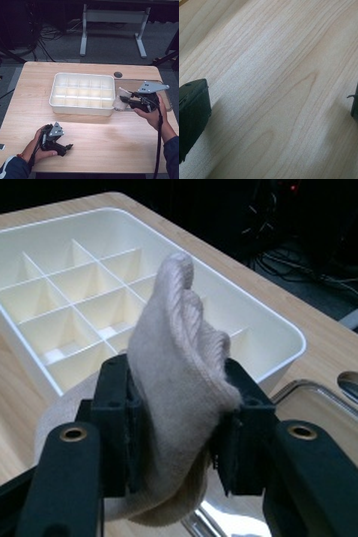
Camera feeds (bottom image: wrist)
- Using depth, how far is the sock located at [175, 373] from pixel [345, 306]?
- Somewhere around 179.7 centimeters.
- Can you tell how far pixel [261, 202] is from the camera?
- Looks like 180.1 centimeters.
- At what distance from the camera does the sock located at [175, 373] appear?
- 7.9 centimeters or so.
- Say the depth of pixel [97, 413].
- Looks like 7.1 centimeters.
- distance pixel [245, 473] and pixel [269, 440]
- About 1.0 centimeters, straight-line.
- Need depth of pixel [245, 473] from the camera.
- That's 7.7 centimeters.
